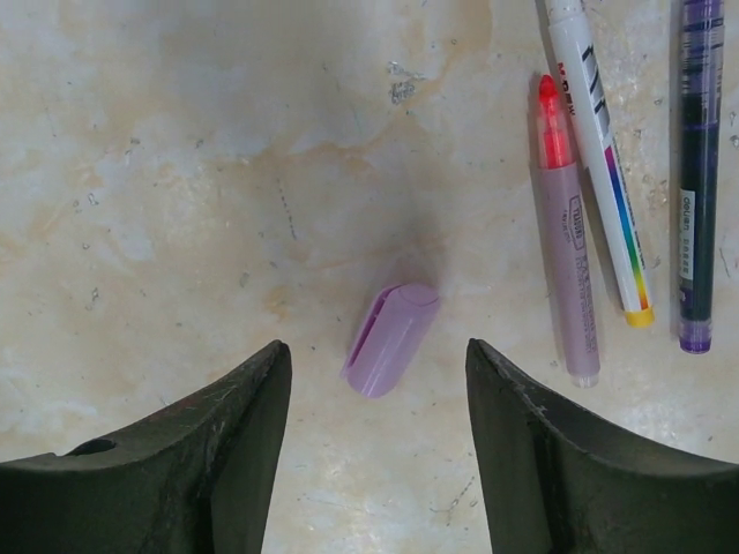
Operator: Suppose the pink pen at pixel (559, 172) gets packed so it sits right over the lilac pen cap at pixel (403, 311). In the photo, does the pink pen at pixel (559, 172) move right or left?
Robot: left
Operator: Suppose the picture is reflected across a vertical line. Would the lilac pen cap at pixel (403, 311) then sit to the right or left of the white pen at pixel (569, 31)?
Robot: right
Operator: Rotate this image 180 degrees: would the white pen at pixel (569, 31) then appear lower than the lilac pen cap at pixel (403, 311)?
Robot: yes
